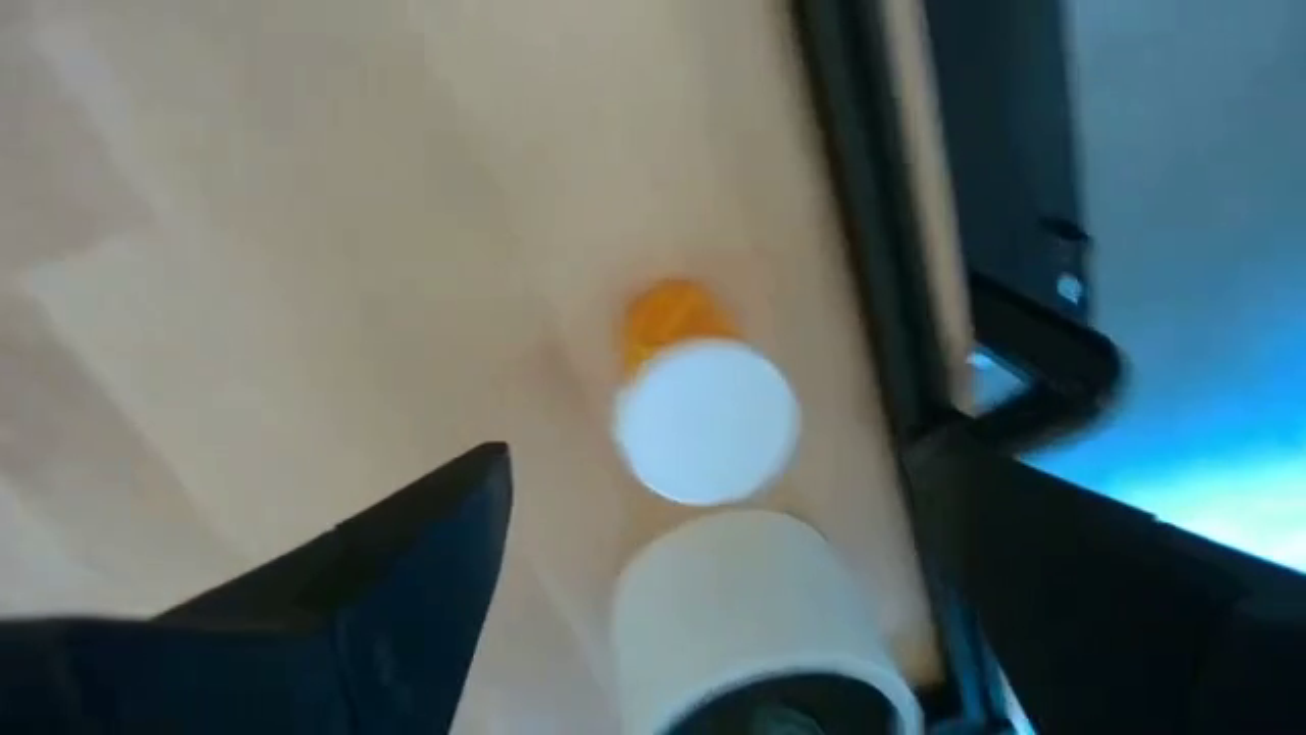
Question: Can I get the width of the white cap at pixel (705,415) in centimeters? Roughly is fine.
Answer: Roughly 4 centimetres

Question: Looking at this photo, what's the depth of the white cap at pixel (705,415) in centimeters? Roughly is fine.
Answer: Roughly 17 centimetres

